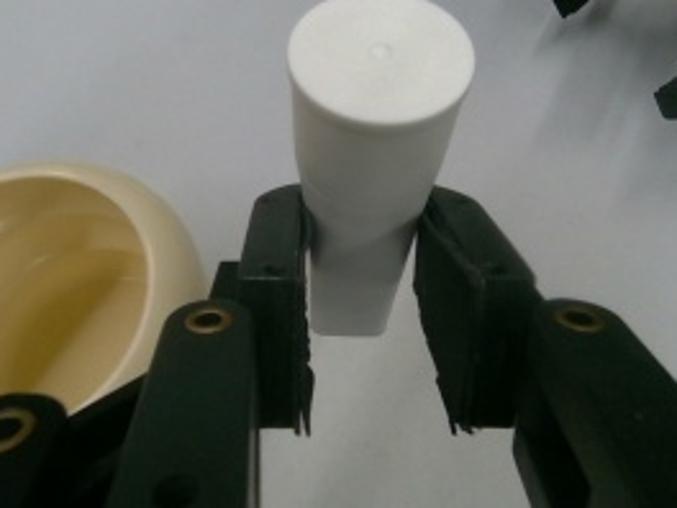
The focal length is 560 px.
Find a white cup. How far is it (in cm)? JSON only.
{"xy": [373, 137], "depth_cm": 7.0}
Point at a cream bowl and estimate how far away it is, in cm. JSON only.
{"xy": [3, 288], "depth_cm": 20.2}
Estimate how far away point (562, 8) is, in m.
0.32
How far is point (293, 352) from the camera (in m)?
0.08
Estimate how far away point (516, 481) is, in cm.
22.3
